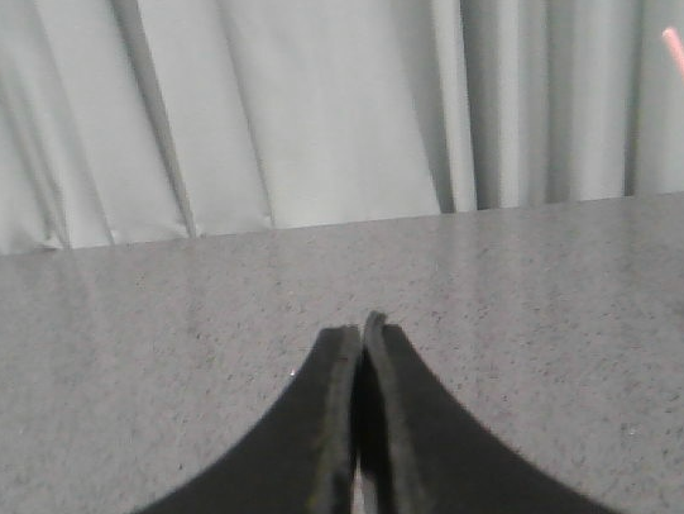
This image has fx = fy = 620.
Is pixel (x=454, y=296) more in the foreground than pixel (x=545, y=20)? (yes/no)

yes

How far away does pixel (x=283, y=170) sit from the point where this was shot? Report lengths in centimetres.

70.8 cm

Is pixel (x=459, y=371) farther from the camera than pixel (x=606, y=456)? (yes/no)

yes

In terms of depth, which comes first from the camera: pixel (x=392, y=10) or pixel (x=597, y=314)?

pixel (x=597, y=314)

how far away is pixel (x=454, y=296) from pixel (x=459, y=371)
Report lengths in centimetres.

11.3 cm

